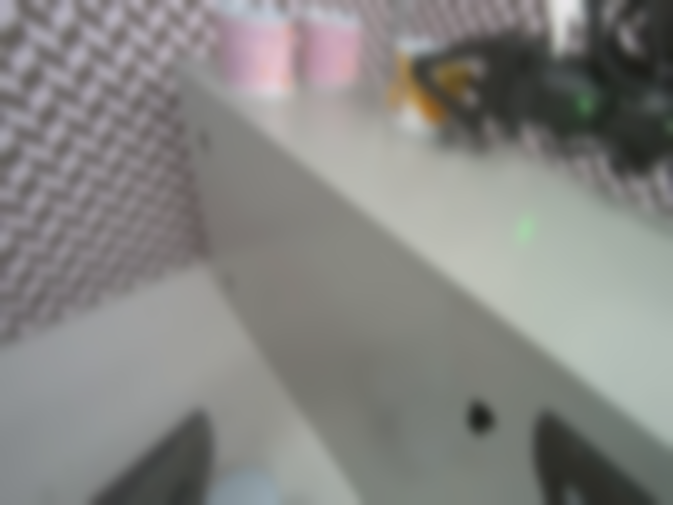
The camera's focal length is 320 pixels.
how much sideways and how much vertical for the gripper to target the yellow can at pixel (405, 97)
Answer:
right by 0.040 meters / up by 0.068 meters
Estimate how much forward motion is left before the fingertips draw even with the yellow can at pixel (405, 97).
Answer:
approximately 0.250 meters
